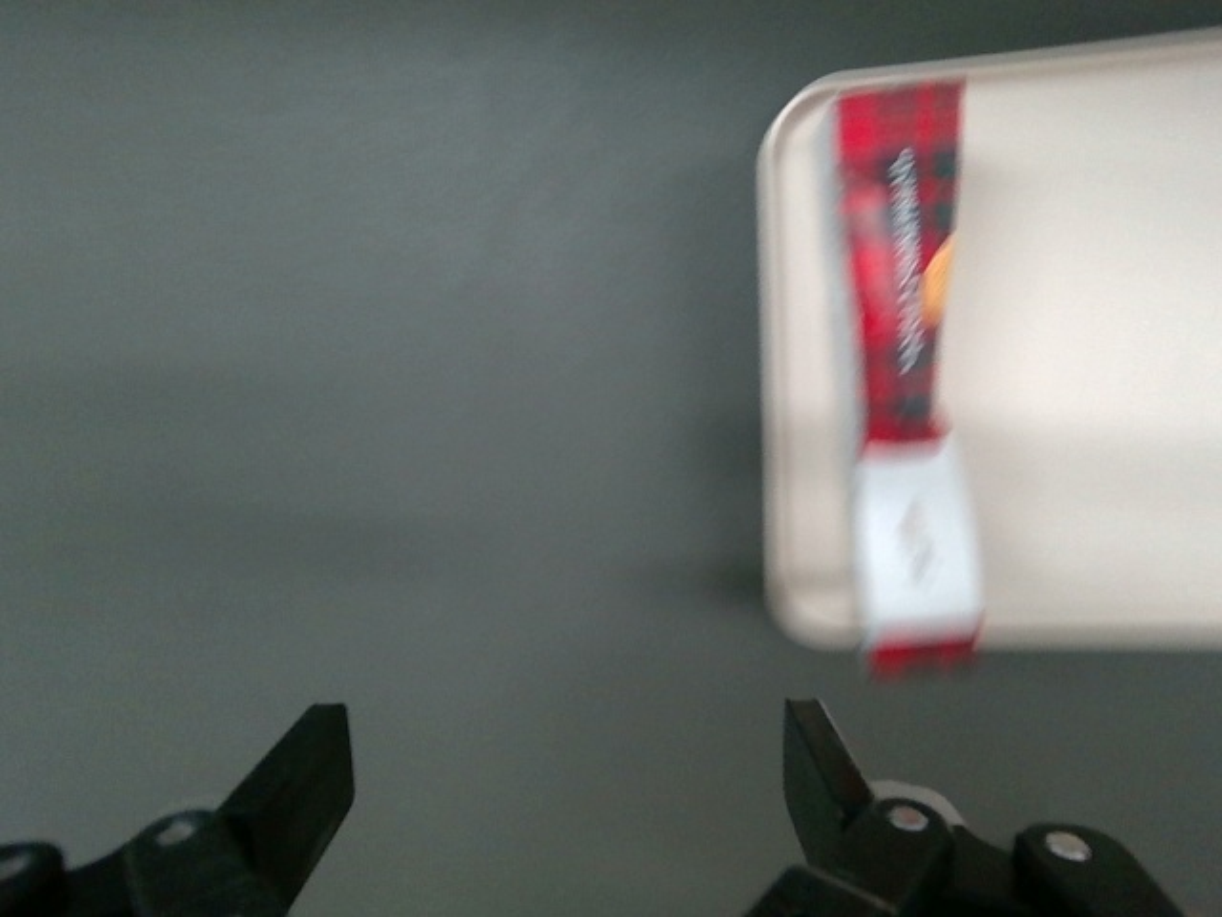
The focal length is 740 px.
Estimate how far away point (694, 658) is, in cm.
40.3
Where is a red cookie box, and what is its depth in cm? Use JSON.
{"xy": [902, 362], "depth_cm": 26.5}
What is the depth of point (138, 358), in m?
0.40
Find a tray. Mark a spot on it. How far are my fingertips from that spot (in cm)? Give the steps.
Where the fingertips would meet: pixel (561, 705), depth: about 16.3 cm
Tray: pixel (1089, 342), depth: about 33.8 cm
Ahead = object depth - fingertip depth = 33.8 - 16.3 = 17.5 cm
Right of the fingertips: about 23.0 cm
Down from the fingertips: about -11.0 cm
Straight-line distance = sqrt(ahead^2 + right^2 + down^2) = sqrt(17.5^2 + 23.0^2 + (-11.0)^2) = 30.9 cm
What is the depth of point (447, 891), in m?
0.46
